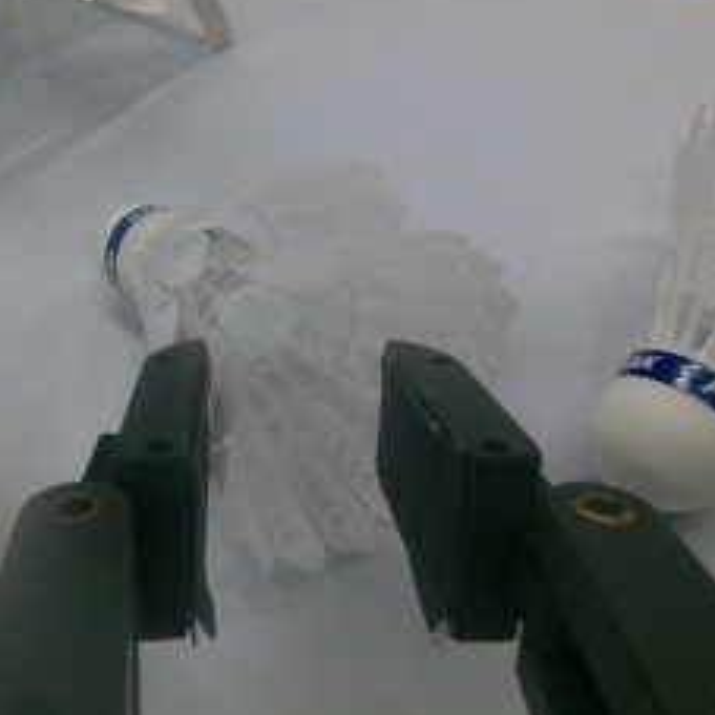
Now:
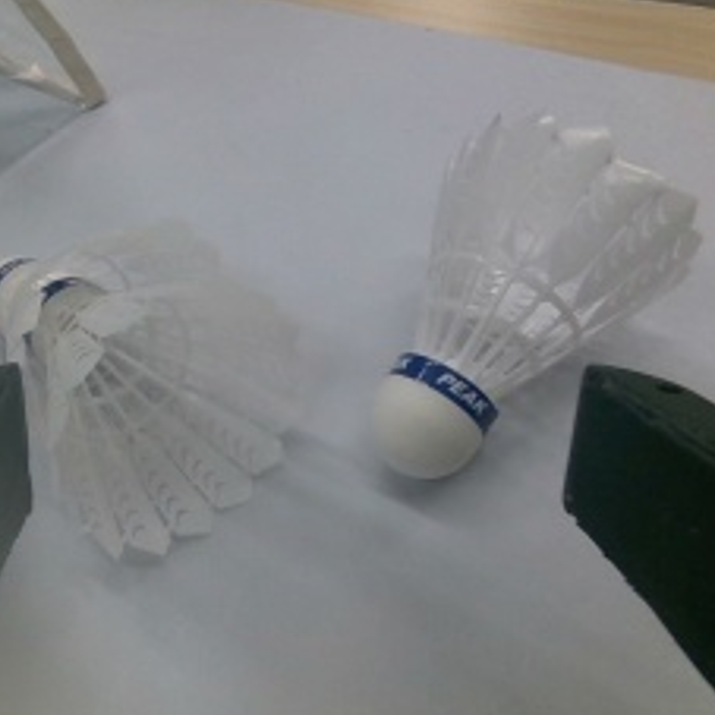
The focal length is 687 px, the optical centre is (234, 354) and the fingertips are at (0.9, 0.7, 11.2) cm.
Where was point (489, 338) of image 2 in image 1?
out of view
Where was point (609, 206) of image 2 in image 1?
out of view
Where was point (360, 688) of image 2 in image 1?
out of view
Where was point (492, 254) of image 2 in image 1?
out of view
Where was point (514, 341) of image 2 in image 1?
out of view
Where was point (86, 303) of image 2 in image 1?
[246, 258]
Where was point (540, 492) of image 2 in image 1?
out of view
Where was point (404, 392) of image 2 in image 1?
[650, 399]
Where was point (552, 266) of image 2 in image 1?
out of view
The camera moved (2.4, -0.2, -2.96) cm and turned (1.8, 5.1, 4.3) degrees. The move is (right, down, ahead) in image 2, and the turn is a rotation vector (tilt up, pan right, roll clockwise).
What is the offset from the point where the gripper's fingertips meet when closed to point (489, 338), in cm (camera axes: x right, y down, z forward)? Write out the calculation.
Same point in image 1: out of view, so can't triangulate
Estimated depth: about 15.1 cm
Right of the camera = (x - centre x) * depth / focal length = (489 - 234) * 15.1 / 687 = 5.6 cm
Down from the camera = (y - centre y) * depth / focal length = (338 - 354) * 15.1 / 687 = -0.4 cm
From the fingertips = (right, down, depth) - fingertips = (5.6, -0.4, 15.1) - (0.9, 0.7, 11.2) = (4.7, -1.1, 3.9) cm
Between the fingers? no
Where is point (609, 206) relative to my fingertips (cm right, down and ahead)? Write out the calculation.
Same point in image 1: out of view, so can't triangulate
Estimated depth: about 14.2 cm
Right of the camera = (x - centre x) * depth / focal length = (609 - 234) * 14.2 / 687 = 7.8 cm
Down from the camera = (y - centre y) * depth / focal length = (206 - 354) * 14.2 / 687 = -3.1 cm
From the fingertips = (right, down, depth) - fingertips = (7.8, -3.1, 14.2) - (0.9, 0.7, 11.2) = (6.9, -3.8, 3.0) cm
Between the fingers? no
